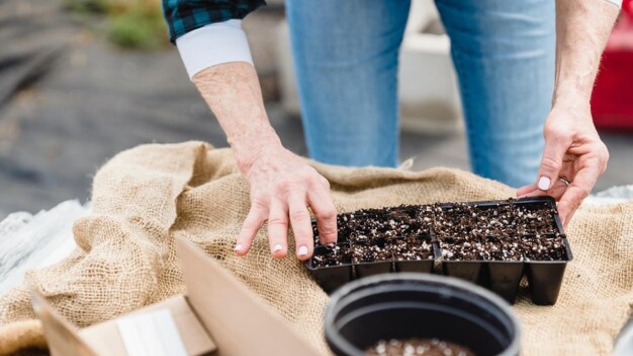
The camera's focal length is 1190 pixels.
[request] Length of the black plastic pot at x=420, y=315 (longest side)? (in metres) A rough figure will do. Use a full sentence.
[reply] In the real world, the longest dimension of the black plastic pot at x=420, y=315 is about 0.18 metres.
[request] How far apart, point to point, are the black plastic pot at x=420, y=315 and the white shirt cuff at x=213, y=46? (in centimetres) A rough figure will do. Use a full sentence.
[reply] The Euclidean distance from the black plastic pot at x=420, y=315 to the white shirt cuff at x=213, y=46 measures 60 centimetres.
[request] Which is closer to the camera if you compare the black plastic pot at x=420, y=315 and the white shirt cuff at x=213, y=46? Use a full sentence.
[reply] Comparing the black plastic pot at x=420, y=315 and the white shirt cuff at x=213, y=46, the smaller distance from the camera belongs to the black plastic pot.
